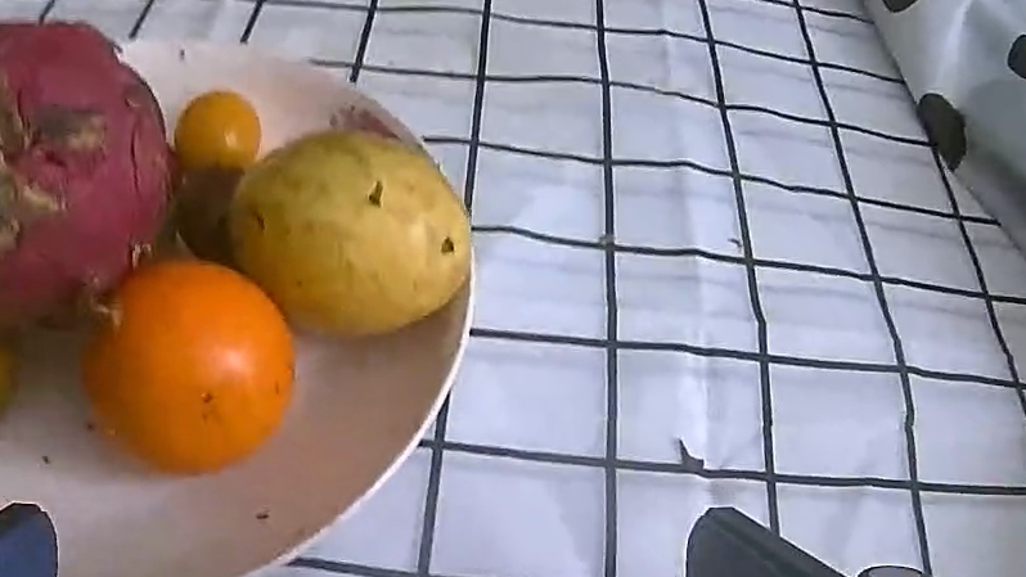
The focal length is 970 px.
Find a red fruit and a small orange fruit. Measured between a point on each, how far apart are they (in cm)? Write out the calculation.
Red fruit: at (18, 161), depth: about 19.1 cm
Small orange fruit: at (190, 352), depth: about 21.4 cm
Gap in the image plane: about 5.3 cm
Depth gap = 21.4 - 19.1 = 2.3 cm
Distance = sqrt(gap in the image plane^2 + depth gap^2) = sqrt(5.3^2 + 2.3^2) = 5.8 cm
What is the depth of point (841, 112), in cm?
34.8
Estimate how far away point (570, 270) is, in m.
0.294
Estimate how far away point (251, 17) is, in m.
0.382
